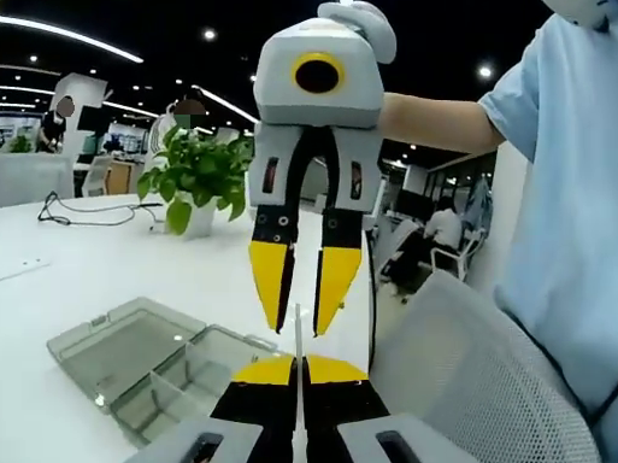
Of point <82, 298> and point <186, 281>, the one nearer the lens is point <82, 298>.
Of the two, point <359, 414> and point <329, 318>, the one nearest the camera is point <359, 414>.
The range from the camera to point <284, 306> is 0.13 m.
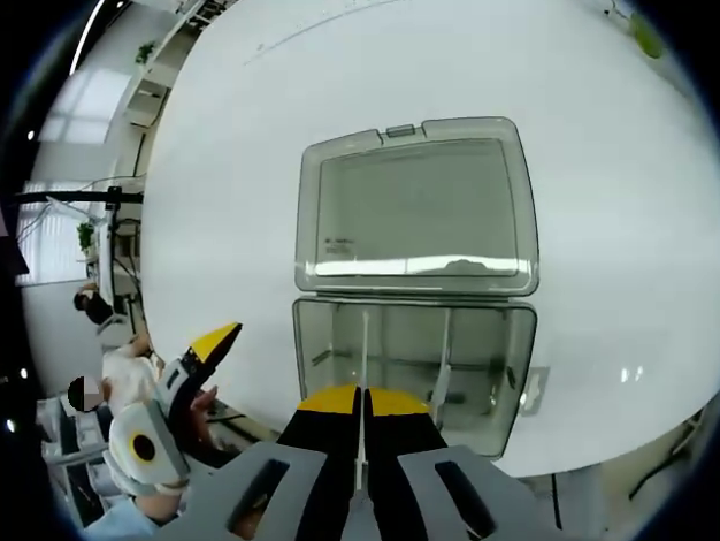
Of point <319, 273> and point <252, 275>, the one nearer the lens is point <319, 273>.
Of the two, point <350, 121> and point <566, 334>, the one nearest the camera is point <566, 334>.
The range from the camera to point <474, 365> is 0.16 m.
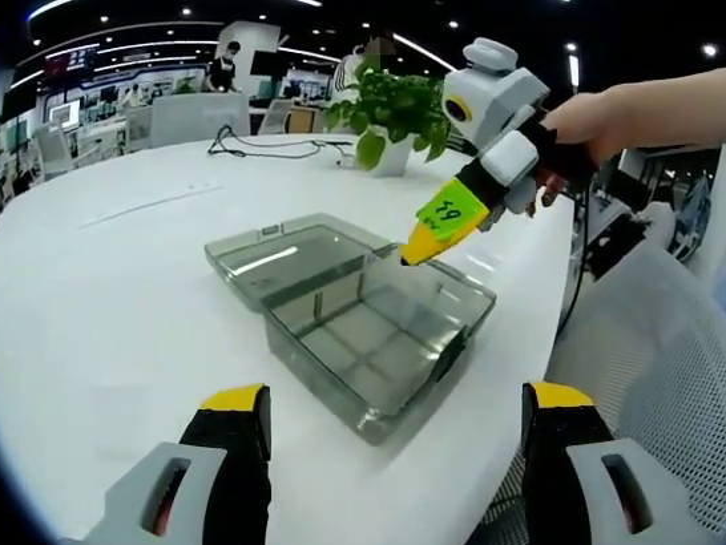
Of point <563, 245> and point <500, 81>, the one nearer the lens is point <500, 81>.
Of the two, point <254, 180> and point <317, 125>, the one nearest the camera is point <254, 180>.
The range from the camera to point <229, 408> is 0.08 m.
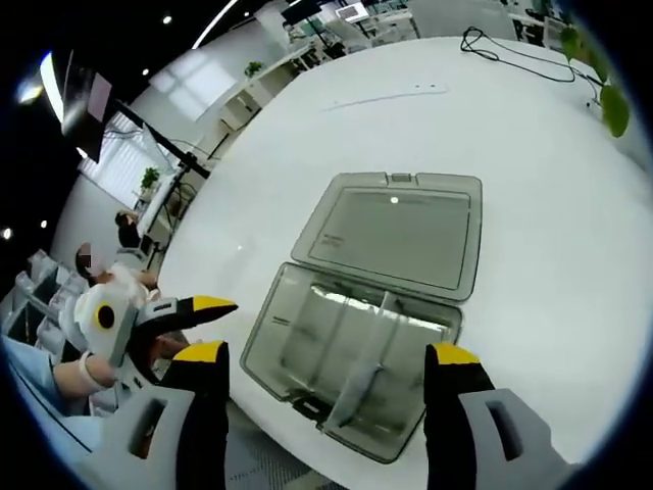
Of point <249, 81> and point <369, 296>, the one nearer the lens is point <369, 296>.
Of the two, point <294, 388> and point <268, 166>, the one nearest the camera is point <294, 388>.
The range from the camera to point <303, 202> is 0.30 m.
